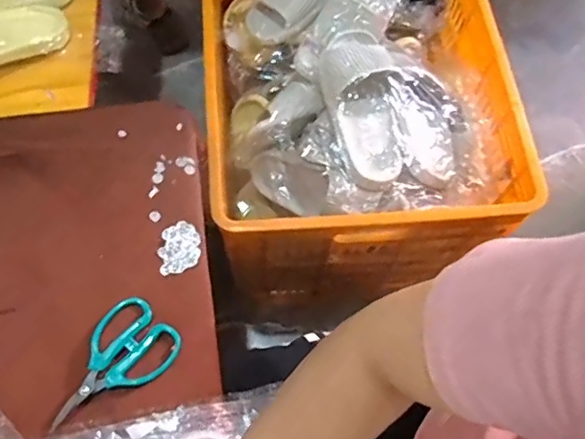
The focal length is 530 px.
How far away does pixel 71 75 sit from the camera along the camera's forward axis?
2.475 ft

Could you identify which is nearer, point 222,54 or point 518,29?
point 222,54

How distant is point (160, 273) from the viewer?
583 mm

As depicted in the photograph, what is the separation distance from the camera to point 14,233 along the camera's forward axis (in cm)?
59.4

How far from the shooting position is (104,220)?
0.606m

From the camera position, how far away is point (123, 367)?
53.7 centimetres

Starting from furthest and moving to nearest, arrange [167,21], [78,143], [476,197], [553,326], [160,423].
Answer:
1. [167,21]
2. [476,197]
3. [78,143]
4. [160,423]
5. [553,326]

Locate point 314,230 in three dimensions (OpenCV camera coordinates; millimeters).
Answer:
(30, 15, 738)

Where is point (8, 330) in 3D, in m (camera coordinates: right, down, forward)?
(-0.301, 0.118, 0.544)

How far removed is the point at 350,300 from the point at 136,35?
0.834 m

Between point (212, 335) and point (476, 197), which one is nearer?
point (212, 335)

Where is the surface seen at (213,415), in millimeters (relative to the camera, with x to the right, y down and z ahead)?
(-80, 197, 533)

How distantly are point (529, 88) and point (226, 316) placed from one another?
914 mm

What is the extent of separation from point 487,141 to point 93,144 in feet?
2.035

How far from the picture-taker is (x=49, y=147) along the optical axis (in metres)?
0.644

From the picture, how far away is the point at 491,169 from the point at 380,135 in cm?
22.9

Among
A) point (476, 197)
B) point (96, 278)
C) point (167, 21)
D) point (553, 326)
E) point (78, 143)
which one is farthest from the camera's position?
point (167, 21)

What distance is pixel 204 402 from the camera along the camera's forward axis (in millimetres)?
536

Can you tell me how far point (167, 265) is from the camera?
0.588 metres

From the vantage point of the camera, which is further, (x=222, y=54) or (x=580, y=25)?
(x=580, y=25)

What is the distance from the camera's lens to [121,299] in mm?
565

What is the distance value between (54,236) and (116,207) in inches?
3.04

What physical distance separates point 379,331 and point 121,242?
1.198ft
